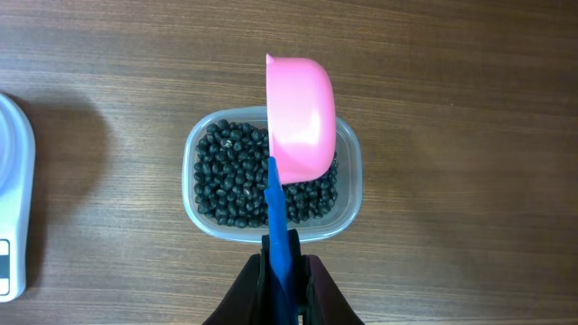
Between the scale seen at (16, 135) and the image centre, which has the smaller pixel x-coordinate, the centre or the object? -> The object.
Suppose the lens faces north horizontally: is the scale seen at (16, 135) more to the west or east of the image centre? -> West.
